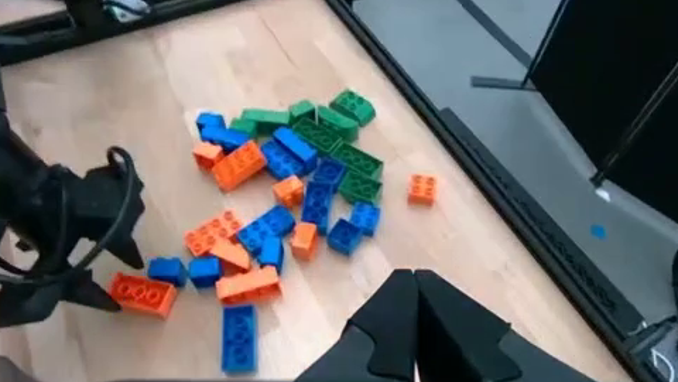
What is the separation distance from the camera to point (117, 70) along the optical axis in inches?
28.60

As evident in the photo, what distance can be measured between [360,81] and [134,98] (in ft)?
1.09

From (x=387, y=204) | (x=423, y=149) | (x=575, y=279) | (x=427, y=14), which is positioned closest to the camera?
(x=575, y=279)

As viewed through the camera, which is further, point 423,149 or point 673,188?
point 673,188

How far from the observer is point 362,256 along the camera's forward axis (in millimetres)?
542

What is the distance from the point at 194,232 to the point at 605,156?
5.127ft

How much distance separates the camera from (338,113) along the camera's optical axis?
0.63m

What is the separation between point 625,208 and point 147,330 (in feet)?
5.50

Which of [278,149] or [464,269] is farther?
[278,149]

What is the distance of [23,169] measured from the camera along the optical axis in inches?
14.99

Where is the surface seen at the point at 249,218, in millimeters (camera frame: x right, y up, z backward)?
(-109, -34, -572)

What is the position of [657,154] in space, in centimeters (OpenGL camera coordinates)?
(103.2, 11.7, -140.6)

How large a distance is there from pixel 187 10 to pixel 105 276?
478 millimetres

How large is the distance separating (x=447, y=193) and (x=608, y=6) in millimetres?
1261

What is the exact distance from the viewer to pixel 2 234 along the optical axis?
0.34m

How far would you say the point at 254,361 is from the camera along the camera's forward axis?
1.517 feet

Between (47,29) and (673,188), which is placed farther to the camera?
(673,188)

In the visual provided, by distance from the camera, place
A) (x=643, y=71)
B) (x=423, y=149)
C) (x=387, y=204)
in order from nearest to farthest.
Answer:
(x=387, y=204) → (x=423, y=149) → (x=643, y=71)

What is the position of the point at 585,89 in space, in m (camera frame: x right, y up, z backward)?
(0.902, 0.369, -1.619)

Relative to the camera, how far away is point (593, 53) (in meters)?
1.54

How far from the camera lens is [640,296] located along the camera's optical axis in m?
1.41

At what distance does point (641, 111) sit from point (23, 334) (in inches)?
63.80

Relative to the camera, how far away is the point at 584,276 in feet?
1.71
